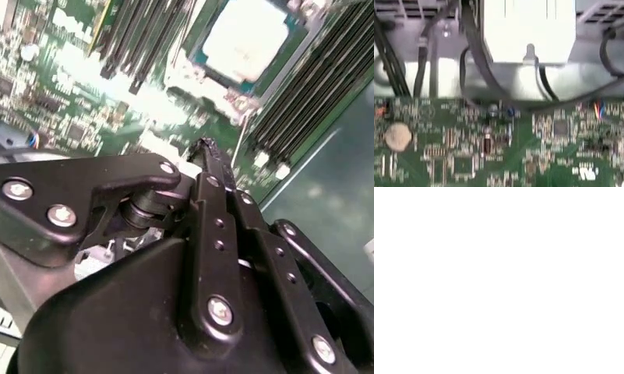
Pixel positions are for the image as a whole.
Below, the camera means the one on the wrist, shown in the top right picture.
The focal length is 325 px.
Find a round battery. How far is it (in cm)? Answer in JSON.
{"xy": [398, 136], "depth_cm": 24.0}
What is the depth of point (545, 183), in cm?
24.6
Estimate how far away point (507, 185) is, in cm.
24.5
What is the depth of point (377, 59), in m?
0.26
